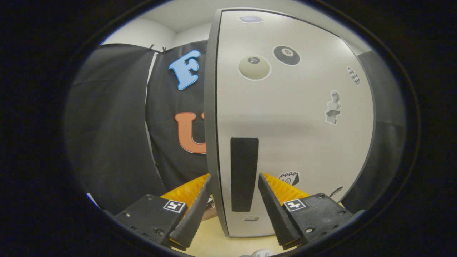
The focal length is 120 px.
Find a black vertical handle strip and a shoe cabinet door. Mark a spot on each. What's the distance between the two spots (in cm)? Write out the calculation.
Black vertical handle strip: pixel (244, 171), depth ≈ 15.3 cm
Shoe cabinet door: pixel (292, 117), depth ≈ 13.6 cm
Gap in the image plane ≈ 10.4 cm
Depth gap = 15.3 - 13.6 = 1.7 cm
Straight-line distance = √(gap in the image plane² + depth gap²) = √(10.4² + 1.7²) = 10.5 cm
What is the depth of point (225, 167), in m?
0.16
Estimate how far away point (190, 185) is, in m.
0.11
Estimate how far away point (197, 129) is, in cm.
70.8
